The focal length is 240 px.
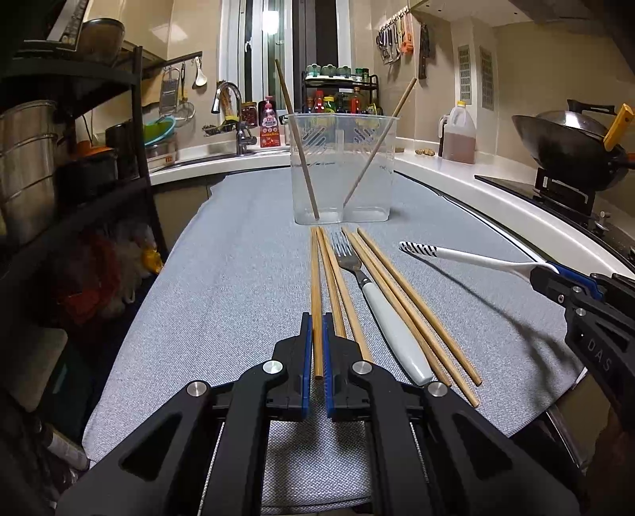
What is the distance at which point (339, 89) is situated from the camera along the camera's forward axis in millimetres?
1106

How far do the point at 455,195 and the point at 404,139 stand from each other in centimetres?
67.5

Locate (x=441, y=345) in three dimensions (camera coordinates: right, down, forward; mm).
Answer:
(89, 63, 151)

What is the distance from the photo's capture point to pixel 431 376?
12.1 cm

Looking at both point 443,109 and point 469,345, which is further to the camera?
point 443,109

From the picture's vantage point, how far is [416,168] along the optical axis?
0.547 metres

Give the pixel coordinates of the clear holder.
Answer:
(343, 166)

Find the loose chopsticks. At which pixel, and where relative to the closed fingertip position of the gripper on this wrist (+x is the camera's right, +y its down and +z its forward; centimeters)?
(401, 302), offset (6.9, 0.2, 6.0)

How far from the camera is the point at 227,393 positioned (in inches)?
2.68

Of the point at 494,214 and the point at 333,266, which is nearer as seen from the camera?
the point at 333,266

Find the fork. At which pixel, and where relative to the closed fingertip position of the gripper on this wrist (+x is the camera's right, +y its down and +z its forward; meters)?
(369,290), offset (0.043, -0.008, 0.065)

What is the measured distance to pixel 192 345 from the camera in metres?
0.153

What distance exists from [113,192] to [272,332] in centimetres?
71.8

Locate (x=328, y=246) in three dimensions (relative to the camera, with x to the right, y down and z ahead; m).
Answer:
(0.012, -0.013, 0.280)

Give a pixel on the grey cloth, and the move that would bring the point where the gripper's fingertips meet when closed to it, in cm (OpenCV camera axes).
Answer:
(238,277), offset (-7.7, -1.5, 10.0)

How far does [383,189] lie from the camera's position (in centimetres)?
34.0

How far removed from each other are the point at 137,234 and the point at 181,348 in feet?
2.713

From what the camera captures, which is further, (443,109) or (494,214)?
(443,109)

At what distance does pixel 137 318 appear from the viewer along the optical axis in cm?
17.2

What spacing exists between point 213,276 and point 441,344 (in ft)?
0.704

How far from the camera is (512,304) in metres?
0.177
